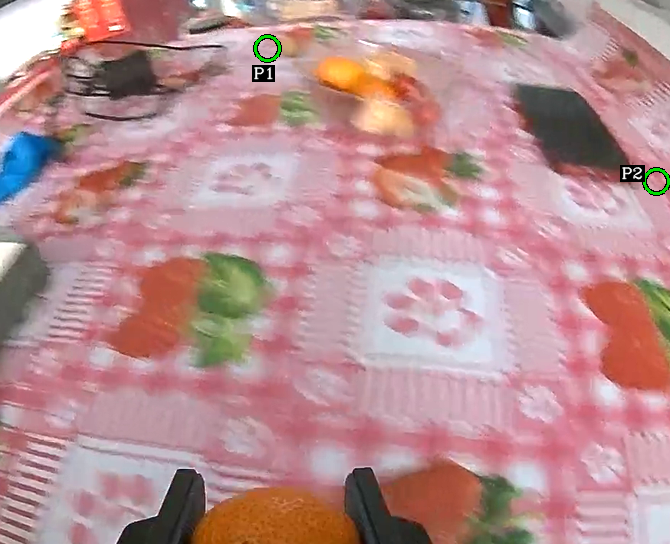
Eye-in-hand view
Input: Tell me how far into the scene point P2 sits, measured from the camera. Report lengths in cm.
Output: It's about 31.5 centimetres away.
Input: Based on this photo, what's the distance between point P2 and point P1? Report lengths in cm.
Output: The distance is about 47.3 centimetres.
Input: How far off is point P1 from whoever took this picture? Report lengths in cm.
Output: Roughly 57.0 centimetres.
